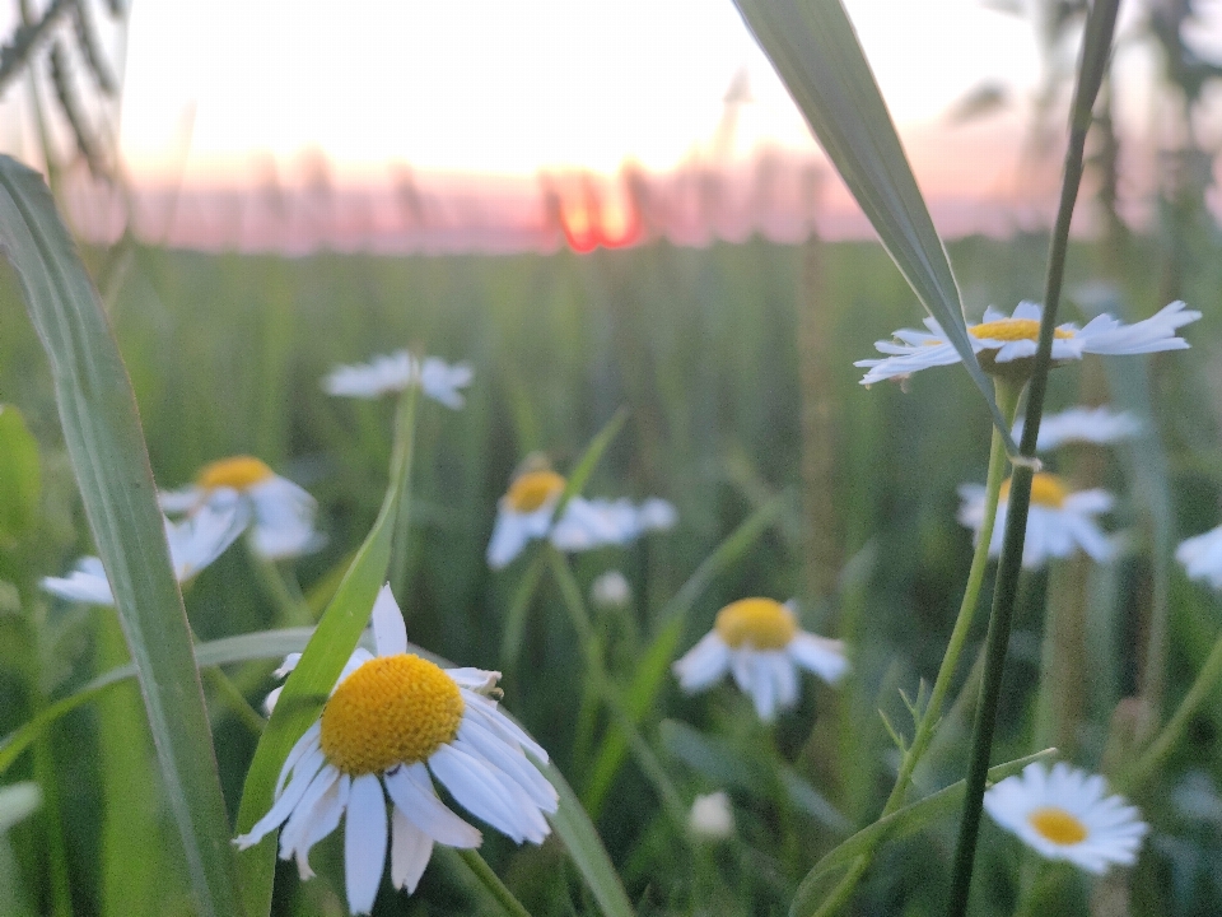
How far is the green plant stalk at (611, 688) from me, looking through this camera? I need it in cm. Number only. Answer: 21.8
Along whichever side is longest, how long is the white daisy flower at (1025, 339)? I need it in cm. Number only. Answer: 3.6
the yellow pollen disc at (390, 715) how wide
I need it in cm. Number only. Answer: 1.4
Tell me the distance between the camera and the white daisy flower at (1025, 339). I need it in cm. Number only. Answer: 13.8
